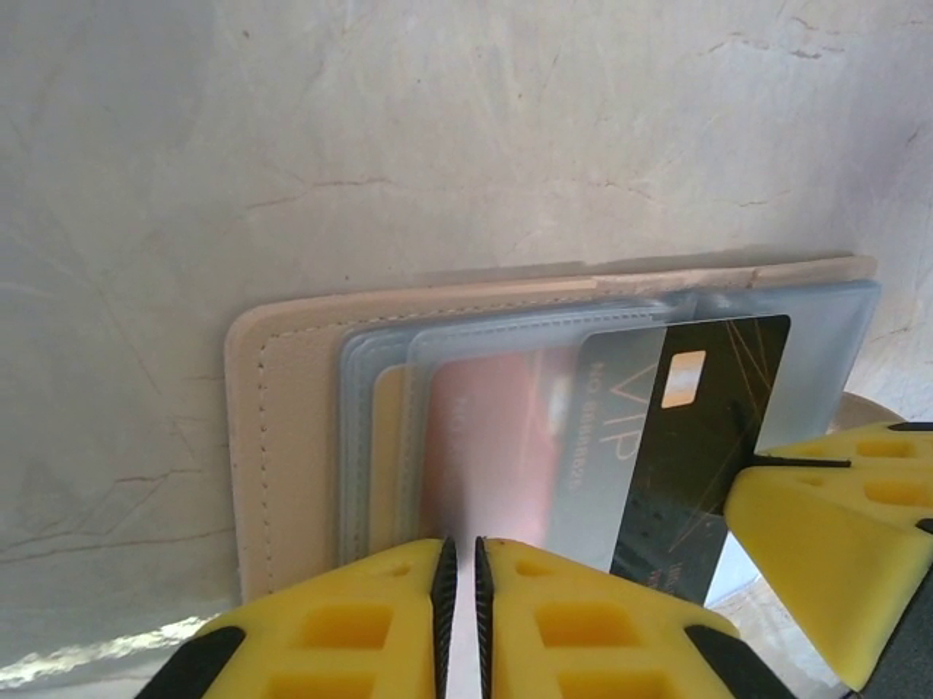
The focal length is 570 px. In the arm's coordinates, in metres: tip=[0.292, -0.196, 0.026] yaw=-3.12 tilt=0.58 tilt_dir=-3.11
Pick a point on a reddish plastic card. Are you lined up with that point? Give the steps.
Reddish plastic card: pixel (496, 436)
Spot straight below the gripper: (447, 550)
Gap right in the image ≈ 0.009 m
Gap up in the image ≈ 0.020 m
Image right, in the arm's axes = (cos(yaw), sin(yaw)) = (cos(-3.12), sin(-3.12)) = (-1.000, -0.022)
Image up, in the arm's axes = (-sin(yaw), cos(yaw)) = (0.022, -1.000)
Move = gap right · image right + gap up · image up = 0.009 · (-1.000, -0.022) + 0.020 · (0.022, -1.000) = (-0.009, -0.020) m
Target = tip + move = (0.292, -0.196) + (-0.009, -0.020) = (0.283, -0.216) m
Distance to move = √((-0.009)² + (-0.020)²) = 0.022 m
Lined up (within 0.02 m)? 0.022 ≥ 0.02, so no
